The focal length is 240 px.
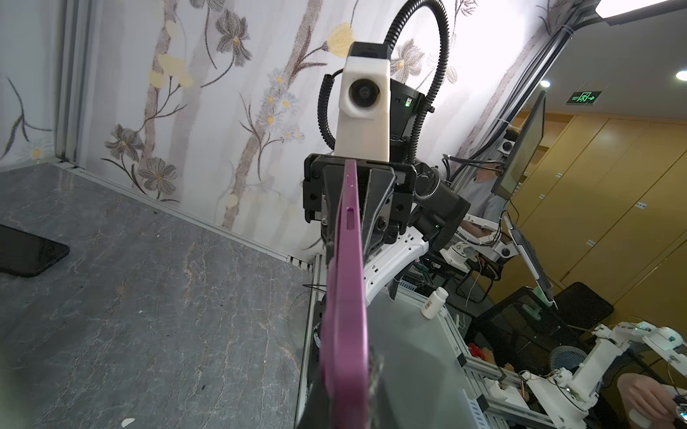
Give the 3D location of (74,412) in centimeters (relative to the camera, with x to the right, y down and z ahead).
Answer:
(-34.2, 23.1, 29.6)

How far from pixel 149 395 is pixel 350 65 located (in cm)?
47.7

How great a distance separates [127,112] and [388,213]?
0.79 m

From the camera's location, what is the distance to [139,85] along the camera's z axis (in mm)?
612

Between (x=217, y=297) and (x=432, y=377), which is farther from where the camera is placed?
(x=432, y=377)

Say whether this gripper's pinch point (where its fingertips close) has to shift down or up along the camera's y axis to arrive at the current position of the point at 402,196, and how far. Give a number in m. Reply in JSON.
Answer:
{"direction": "up", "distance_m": 0.064}

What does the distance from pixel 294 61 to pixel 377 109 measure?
22.11 inches

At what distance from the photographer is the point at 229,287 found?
0.55 m

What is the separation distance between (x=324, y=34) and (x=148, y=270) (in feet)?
2.10

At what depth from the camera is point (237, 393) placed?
395 mm

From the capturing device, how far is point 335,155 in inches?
8.43

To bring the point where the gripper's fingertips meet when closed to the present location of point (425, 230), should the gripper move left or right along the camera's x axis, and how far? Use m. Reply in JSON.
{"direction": "right", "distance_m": 0.163}

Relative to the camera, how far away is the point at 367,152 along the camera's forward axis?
202mm

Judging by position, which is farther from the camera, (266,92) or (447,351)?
(447,351)

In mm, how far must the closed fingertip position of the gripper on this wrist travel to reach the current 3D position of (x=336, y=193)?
107

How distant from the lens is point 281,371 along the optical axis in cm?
45.9

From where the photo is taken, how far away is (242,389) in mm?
402

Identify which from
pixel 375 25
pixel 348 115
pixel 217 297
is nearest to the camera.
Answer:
pixel 348 115

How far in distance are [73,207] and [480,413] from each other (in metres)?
1.07

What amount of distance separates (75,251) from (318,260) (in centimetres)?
55.1

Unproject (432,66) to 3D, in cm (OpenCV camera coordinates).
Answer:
(21.8, -36.7, 64.7)

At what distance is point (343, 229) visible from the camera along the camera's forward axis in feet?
0.30

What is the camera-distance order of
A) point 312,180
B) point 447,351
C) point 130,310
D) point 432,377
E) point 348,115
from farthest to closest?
point 447,351 > point 432,377 > point 130,310 > point 312,180 > point 348,115

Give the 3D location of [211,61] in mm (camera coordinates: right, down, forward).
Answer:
(-354, -355, 605)

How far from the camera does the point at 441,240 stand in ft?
1.73

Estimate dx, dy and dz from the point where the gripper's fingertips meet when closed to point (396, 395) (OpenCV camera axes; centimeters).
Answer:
(10.2, 34.0, 45.0)
